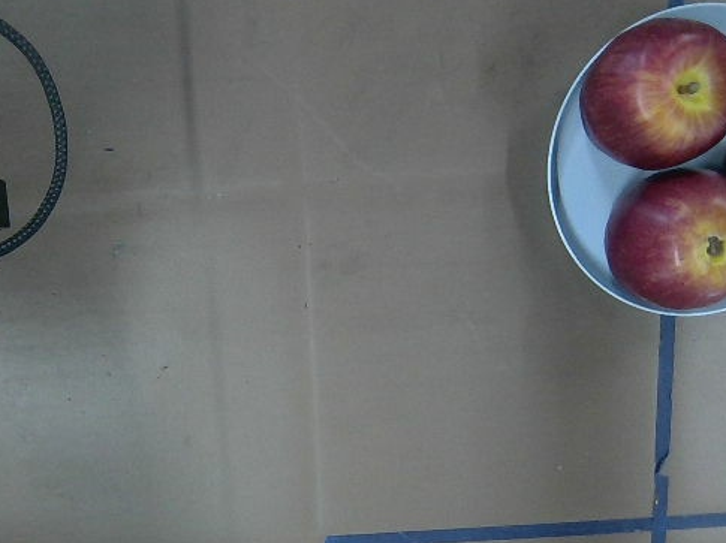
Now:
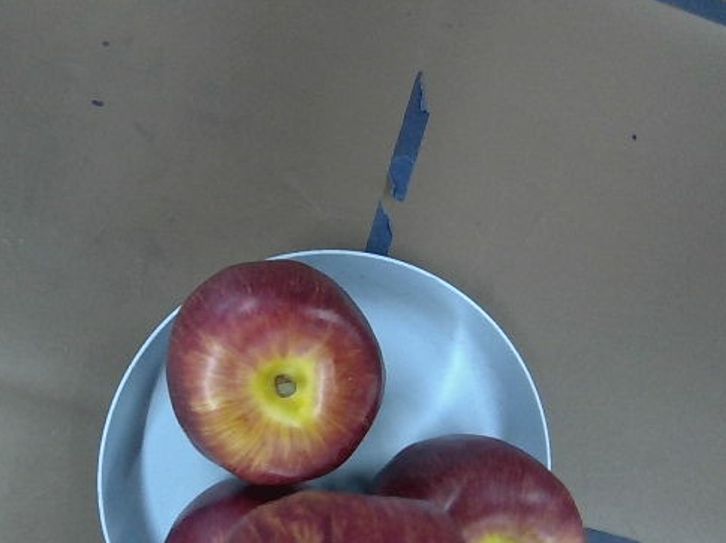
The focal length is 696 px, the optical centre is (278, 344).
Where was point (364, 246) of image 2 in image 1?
[666, 4]
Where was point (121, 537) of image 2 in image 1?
[574, 248]
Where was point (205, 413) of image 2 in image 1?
[646, 121]
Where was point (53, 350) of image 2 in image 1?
[485, 150]
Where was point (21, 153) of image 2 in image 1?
[429, 29]
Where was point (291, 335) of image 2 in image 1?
[690, 54]
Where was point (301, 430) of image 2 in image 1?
[707, 110]
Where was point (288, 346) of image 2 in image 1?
[689, 61]
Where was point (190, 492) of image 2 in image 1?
[602, 210]
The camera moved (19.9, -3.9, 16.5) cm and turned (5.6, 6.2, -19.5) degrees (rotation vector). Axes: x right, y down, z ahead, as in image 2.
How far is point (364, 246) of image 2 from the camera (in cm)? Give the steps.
In image 1: (666, 4)
Lens distortion: small
Without the rotation = (666, 4) rotated by (-5.6, -6.2, 19.5) degrees = (634, 222)
Shift in x = 634 − 364 = 270 px
Pixels from centre = 634 − 278 = 356 px
Depth = (focal length × move right − pixels from centre × move ahead) / shift = (696 × 19.9 − 356 × 16.5) / 270 = (13850.4 − 5874) / 270 = 7976.4 / 270 = 29.5 cm
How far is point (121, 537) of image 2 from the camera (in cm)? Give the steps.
In image 1: (574, 248)
Lens distortion: small
Without the rotation = (574, 248) rotated by (-5.6, -6.2, 19.5) degrees = (492, 405)
Shift in x = 492 − 121 = 371 px
Pixels from centre = 492 − 278 = 214 px
Depth = (focal length × move right − pixels from centre × move ahead) / shift = (696 × 19.9 − 214 × 16.5) / 371 = (13850.4 − 3531) / 371 = 10319.4 / 371 = 27.8 cm
